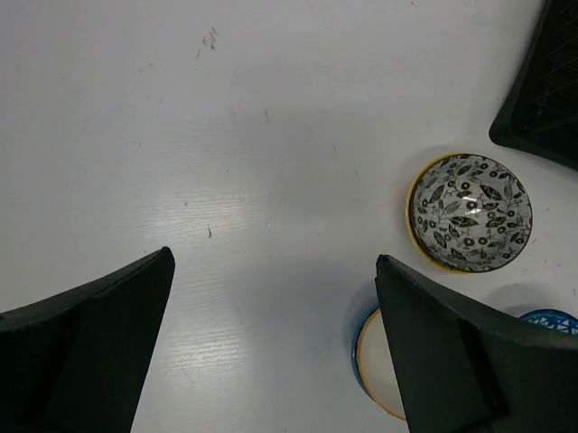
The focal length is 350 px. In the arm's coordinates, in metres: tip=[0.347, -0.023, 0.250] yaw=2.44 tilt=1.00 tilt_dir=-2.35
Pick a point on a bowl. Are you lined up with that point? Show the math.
Bowl: at (468, 209)
Going straight down, the gripper lands at: (258, 259)
Error right in the image ≈ 0.227 m
Error up in the image ≈ 0.055 m
Image right, in the arm's axes = (cos(yaw), sin(yaw)) = (cos(2.44), sin(2.44)) = (-0.764, 0.645)
Image up, in the arm's axes = (-sin(yaw), cos(yaw)) = (-0.645, -0.764)
Move = error right * image right + error up * image up = 0.227 * (-0.764, 0.645) + 0.055 * (-0.645, -0.764) = (-0.209, 0.104) m
Goal = tip + move = (0.347, -0.023) + (-0.209, 0.104) = (0.138, 0.081) m
Length of the move = sqrt((-0.209)^2 + 0.104^2) = 0.233 m
Lined up (within 0.02 m)? 0.233 >= 0.02, so no
